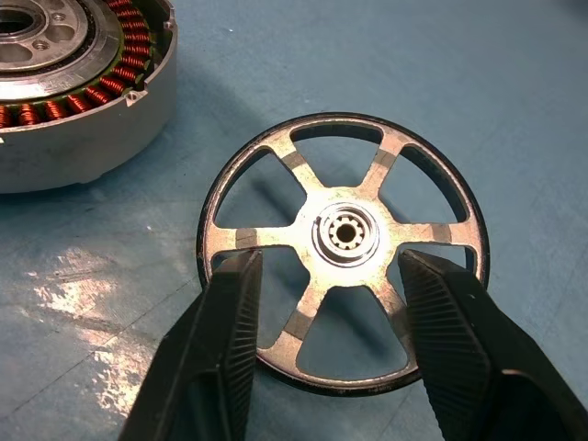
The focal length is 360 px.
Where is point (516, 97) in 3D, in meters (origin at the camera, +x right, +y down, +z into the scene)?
(0.141, -0.077, 0.224)

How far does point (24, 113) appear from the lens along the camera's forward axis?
93mm

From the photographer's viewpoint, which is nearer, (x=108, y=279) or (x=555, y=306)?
(x=108, y=279)

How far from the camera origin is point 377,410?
0.111 m

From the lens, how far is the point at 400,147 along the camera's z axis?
11.5cm

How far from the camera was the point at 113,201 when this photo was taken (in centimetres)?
11.8

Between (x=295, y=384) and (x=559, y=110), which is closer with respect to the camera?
(x=295, y=384)

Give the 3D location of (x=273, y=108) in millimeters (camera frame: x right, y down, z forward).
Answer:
(-8, -49, 159)

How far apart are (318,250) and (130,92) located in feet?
0.228

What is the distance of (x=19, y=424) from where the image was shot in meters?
0.086

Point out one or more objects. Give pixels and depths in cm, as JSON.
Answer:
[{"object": "hub", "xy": [345, 233], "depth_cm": 11.0}]

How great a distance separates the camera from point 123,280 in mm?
108

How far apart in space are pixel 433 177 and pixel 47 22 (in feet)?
0.421

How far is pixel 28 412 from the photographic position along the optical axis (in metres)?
0.087

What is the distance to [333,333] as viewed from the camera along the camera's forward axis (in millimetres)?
117

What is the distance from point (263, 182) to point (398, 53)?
0.426ft

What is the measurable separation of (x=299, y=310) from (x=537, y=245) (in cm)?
13.0

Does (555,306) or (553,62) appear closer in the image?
(555,306)
